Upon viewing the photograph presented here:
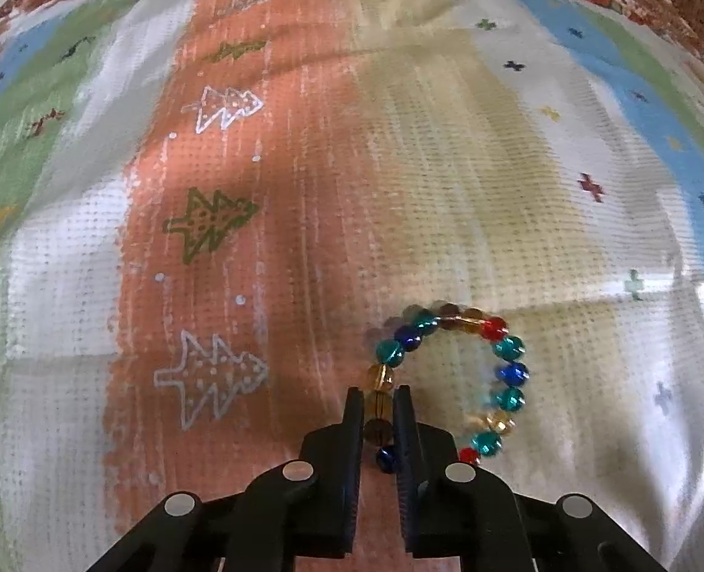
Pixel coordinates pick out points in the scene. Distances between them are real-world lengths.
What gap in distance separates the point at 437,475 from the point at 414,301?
0.073m

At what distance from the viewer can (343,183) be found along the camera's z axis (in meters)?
0.160

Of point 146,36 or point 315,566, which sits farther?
point 146,36

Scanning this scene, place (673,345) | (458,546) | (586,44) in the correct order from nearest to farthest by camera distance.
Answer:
(458,546), (673,345), (586,44)

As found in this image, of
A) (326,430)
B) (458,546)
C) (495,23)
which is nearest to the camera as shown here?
(458,546)

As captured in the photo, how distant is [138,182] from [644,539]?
0.282 meters

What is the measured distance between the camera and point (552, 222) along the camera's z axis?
0.519ft

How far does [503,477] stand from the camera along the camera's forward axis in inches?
4.50

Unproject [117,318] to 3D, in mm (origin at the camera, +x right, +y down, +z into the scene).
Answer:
(-92, 11, 128)

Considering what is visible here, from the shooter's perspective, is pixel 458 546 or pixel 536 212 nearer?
pixel 458 546

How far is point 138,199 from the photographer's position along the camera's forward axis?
0.151 m

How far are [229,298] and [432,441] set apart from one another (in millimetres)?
88

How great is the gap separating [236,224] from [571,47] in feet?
1.083

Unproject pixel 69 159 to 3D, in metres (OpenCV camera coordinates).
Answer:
(-0.157, -0.072, 0.159)

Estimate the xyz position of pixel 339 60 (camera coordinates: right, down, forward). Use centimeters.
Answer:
(-0.9, -13.7, 20.2)

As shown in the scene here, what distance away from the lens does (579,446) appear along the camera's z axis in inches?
4.66

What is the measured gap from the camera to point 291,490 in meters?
0.070

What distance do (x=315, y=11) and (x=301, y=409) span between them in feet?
0.877

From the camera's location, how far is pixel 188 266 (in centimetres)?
14.0

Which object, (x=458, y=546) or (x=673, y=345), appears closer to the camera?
(x=458, y=546)

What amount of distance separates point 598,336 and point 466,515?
0.112 meters

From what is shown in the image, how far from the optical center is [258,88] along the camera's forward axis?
185mm

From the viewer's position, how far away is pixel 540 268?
14.7 cm
